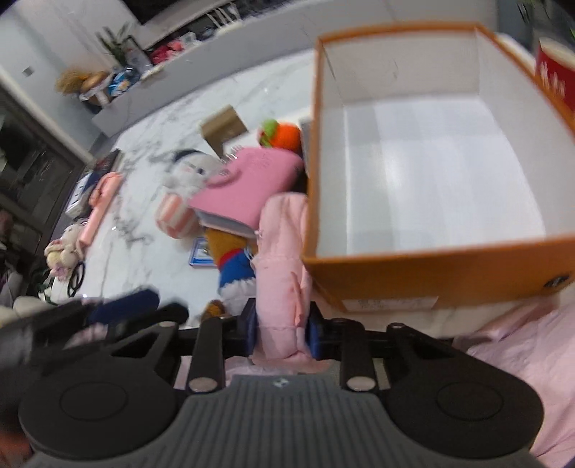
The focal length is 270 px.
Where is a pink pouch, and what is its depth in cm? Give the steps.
Pixel: (284, 273)
Edge pixels: (256, 280), (310, 277)
Size in pixels = sqrt((310 - 256)^2 + (280 - 277)^2) = 54 px
Actual size ≈ 2.4 cm
Depth = focal length * actual size / size in pixels = 270 * 2.4 / 54 = 12.0 cm
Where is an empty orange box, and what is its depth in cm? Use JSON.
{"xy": [431, 281], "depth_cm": 13.7}
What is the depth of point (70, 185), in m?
2.087
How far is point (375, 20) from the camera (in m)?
1.053
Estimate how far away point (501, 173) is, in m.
0.215
